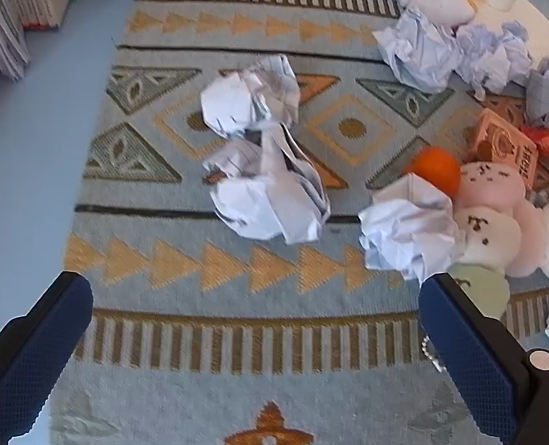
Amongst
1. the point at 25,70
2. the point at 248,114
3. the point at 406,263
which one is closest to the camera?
the point at 406,263

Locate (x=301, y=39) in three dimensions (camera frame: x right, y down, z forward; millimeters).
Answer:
(22, -140, 278)

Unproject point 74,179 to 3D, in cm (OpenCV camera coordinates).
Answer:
(-12.2, -2.3, 21.7)

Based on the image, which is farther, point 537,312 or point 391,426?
point 537,312

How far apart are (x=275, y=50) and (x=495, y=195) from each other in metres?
0.185

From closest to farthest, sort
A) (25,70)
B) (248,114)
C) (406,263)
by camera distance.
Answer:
(406,263)
(248,114)
(25,70)

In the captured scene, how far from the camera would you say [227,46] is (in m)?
0.267

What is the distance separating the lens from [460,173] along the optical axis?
0.217 metres

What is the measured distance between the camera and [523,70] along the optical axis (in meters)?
0.258

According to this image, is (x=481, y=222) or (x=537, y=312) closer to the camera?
(x=481, y=222)

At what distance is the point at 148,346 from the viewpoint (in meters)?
0.192

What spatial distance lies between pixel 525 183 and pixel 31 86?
364 millimetres

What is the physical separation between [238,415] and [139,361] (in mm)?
58

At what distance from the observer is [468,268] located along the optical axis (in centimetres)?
19.6

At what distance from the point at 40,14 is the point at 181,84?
0.139m

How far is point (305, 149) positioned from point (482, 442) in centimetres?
22.3

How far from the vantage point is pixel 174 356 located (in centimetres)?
19.3

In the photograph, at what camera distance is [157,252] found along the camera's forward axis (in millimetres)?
210

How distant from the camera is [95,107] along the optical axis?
0.773ft

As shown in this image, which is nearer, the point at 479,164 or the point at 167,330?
the point at 167,330

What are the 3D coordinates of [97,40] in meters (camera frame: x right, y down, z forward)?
(-0.137, -0.137, 0.256)

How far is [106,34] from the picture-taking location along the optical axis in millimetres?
258

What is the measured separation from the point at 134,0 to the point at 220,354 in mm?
279
